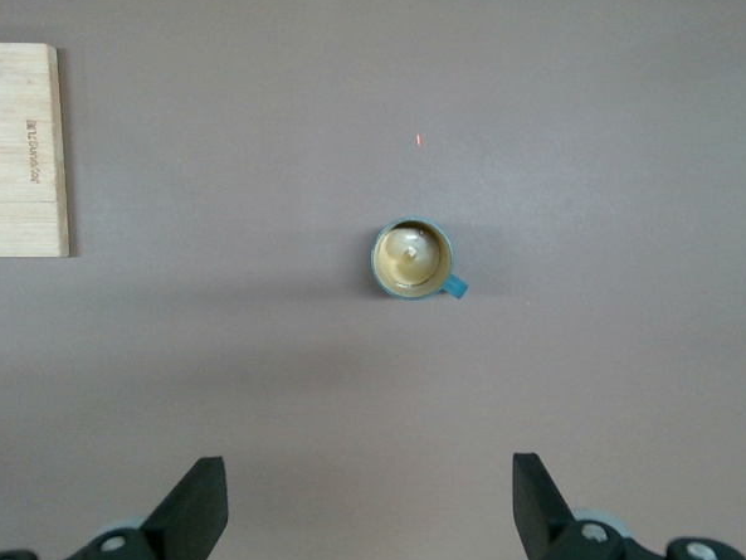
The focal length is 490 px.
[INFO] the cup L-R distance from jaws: 26 mm right
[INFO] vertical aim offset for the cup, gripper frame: 51 mm up
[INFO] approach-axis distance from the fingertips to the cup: 413 mm
